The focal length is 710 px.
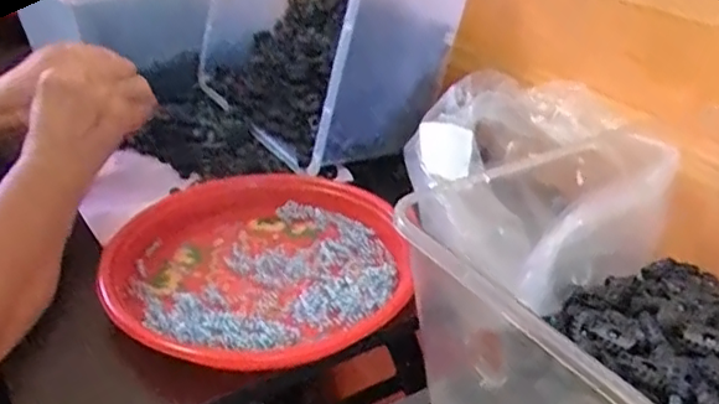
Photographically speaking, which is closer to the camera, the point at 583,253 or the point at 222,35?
the point at 583,253

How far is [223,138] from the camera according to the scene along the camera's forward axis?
84.2 centimetres

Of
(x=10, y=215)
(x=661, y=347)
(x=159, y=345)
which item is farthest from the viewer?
(x=10, y=215)

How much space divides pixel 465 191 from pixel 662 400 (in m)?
0.261

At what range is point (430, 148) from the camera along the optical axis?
0.615 metres

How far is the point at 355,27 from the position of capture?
0.643 m

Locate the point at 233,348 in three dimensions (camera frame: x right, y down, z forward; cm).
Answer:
(-8.7, 10.2, 49.3)

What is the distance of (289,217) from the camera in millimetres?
660

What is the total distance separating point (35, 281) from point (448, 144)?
35.9 centimetres

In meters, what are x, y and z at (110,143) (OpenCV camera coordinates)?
(-0.294, -0.070, 0.841)

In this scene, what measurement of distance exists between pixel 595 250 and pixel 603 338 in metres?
0.106

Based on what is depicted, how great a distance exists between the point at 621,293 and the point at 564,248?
0.170ft

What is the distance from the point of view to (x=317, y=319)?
524mm

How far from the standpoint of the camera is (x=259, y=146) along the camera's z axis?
0.737m

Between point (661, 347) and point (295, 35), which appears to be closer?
point (661, 347)

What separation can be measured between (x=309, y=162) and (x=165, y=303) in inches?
8.32

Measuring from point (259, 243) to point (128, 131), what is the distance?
12.33 inches

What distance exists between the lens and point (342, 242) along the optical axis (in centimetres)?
60.9

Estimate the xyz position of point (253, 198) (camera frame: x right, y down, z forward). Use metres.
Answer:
(-0.098, -0.003, 0.657)

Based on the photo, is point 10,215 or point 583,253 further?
point 10,215

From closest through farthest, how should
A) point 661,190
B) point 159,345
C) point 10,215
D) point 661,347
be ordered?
1. point 661,347
2. point 159,345
3. point 661,190
4. point 10,215

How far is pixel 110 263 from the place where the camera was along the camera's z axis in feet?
1.894

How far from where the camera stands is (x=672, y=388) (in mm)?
365
